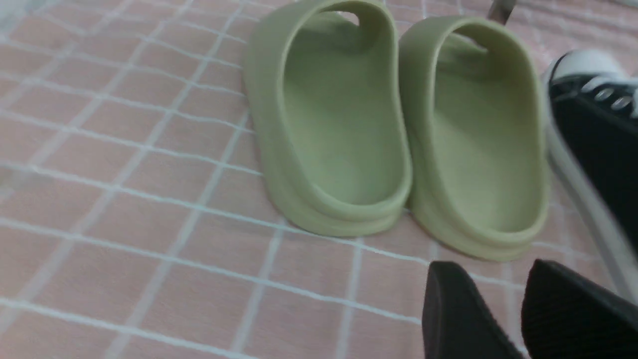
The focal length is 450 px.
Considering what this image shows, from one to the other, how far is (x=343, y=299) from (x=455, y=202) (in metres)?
0.088

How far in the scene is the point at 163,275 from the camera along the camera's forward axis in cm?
22.4

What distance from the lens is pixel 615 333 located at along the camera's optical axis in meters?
0.087

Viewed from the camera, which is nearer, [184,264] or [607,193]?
[184,264]

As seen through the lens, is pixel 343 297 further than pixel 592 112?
No

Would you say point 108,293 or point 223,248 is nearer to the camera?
point 108,293

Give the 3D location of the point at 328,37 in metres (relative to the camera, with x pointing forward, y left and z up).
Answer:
(0.358, -0.006, 0.118)

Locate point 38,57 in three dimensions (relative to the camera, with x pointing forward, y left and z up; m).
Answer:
(0.335, 0.210, 0.095)

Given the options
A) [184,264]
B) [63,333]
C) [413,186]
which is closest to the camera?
[63,333]

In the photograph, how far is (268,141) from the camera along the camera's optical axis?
279 millimetres

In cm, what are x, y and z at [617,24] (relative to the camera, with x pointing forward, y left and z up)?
(63.4, -41.7, 22.6)

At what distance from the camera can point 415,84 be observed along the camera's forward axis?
322 mm

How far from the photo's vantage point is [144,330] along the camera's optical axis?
20.3 centimetres

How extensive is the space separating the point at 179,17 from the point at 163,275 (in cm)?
28.4

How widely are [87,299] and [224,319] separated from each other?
0.062 m

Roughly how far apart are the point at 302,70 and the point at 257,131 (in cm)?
8.1

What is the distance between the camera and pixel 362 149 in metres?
0.297

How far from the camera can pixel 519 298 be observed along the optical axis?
27.1 centimetres

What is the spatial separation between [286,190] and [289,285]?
2.14 inches

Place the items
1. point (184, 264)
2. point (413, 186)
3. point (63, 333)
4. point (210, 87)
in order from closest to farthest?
point (63, 333)
point (184, 264)
point (413, 186)
point (210, 87)

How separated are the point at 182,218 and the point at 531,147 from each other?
237 mm

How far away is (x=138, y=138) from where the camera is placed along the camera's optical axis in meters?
0.292

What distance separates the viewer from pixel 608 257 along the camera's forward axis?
299 millimetres
